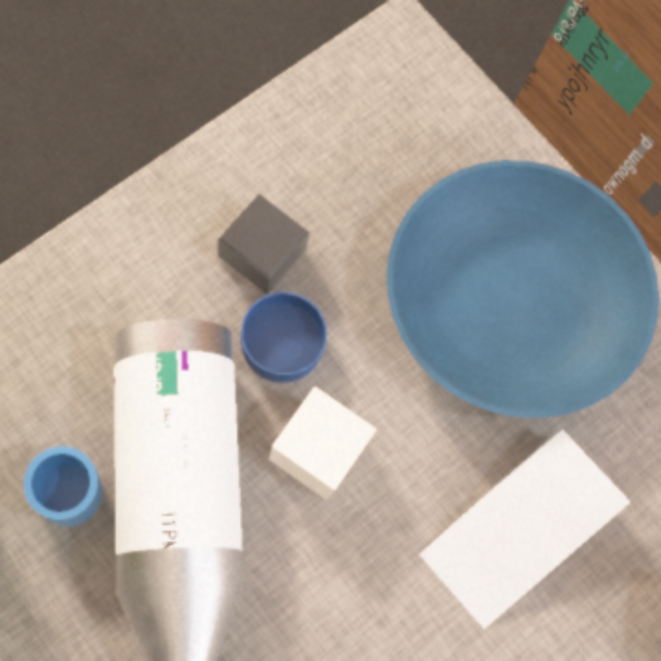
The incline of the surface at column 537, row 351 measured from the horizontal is 0°.
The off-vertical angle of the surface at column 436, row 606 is 90°.
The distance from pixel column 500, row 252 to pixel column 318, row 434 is 144 mm.
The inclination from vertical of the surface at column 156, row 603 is 58°.
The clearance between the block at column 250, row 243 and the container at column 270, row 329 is 5 mm.
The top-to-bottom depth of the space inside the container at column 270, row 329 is 14 mm.
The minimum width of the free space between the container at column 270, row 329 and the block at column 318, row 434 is 12 mm.
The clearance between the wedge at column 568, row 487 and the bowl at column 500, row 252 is 8 mm.
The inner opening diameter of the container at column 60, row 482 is 26 mm.
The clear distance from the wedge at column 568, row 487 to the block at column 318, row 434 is 50 mm.
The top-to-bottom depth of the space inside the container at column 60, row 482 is 28 mm.
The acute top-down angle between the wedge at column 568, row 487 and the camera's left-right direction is 42°.
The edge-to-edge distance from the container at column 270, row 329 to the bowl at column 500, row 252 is 32 mm.
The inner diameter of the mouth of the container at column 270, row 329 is 40 mm.
